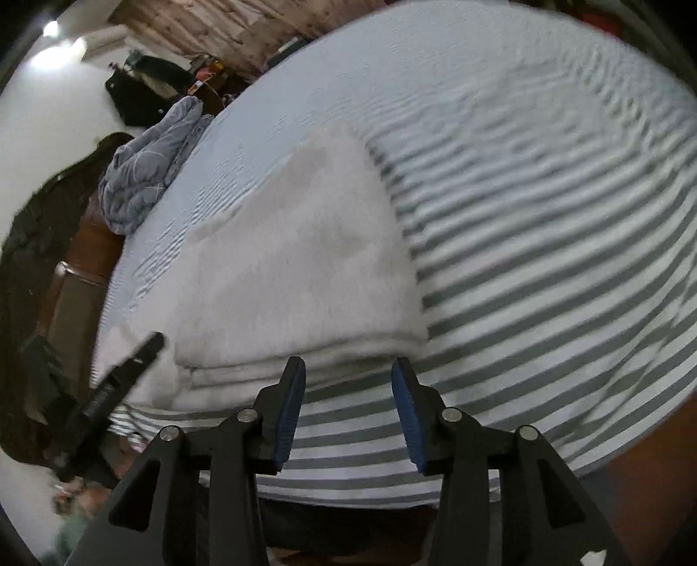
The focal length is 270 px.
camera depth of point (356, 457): 14.6 cm
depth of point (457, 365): 13.5 cm
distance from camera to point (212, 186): 45.5 cm
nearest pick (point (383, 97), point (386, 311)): point (386, 311)
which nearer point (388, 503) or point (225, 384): point (388, 503)
